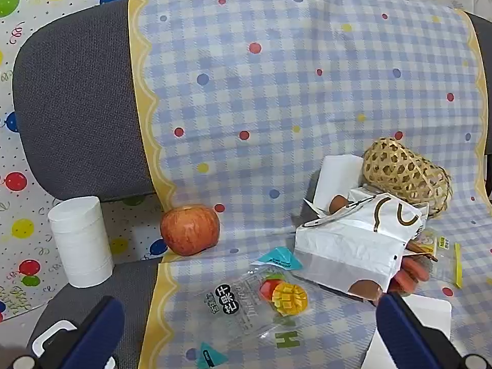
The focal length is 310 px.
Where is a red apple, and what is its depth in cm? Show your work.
Pixel: (190, 228)
Edge pixels: (160, 234), (219, 227)
Apparent size = √((219 - 160)² + (234 - 227)²) = 59 px
Real size ≈ 8.1 cm
Depth = focal length × real size / apparent size = 310 × 8.1 / 59 = 42.6 cm
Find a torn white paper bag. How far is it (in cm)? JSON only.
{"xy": [357, 246], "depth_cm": 30.6}
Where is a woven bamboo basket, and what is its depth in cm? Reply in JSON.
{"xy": [405, 174], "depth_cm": 38.2}
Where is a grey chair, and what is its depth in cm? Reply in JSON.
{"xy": [72, 108], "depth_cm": 34.6}
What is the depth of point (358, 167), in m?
0.425
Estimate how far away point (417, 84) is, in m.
0.411
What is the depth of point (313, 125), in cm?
41.2
